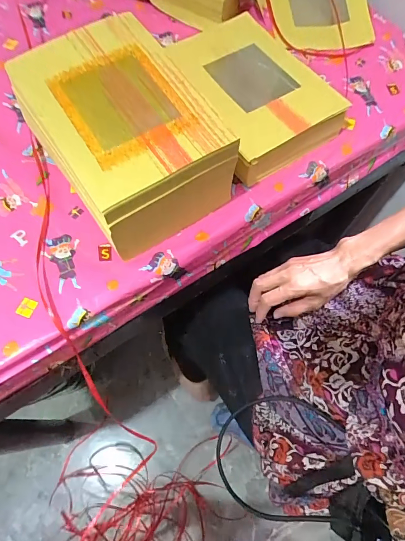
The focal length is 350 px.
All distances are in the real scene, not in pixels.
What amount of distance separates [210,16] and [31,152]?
37.7cm

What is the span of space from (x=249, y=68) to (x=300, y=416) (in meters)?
0.472

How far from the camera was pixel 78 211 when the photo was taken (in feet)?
1.486

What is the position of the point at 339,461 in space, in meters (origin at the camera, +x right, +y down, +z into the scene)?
(0.157, 0.218, 0.378)

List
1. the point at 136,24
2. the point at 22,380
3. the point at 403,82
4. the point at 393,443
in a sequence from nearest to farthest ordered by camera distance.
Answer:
1. the point at 393,443
2. the point at 22,380
3. the point at 136,24
4. the point at 403,82

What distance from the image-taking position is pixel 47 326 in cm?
38.4

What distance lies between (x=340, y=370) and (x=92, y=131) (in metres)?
0.377

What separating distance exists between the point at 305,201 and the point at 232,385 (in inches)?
11.60

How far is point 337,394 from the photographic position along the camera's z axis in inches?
15.17

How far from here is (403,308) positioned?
1.093ft

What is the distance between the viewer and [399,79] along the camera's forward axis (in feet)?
1.801

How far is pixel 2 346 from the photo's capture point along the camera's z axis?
1.231 ft

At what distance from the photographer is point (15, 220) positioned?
1.463ft

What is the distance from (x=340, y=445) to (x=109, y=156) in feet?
1.319

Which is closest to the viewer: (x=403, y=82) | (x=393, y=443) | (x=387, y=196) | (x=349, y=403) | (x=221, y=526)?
(x=393, y=443)

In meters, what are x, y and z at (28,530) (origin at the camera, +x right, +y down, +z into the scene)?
(-0.480, 0.716, 0.899)

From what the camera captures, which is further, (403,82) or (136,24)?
(403,82)

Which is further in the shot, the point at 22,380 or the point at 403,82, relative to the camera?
the point at 403,82

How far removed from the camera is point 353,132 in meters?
0.512

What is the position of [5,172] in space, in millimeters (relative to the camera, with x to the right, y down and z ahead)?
(-260, -128, 476)

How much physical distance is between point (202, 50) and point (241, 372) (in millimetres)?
475

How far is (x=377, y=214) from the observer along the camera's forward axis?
31.82 inches

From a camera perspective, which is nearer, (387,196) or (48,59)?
(48,59)
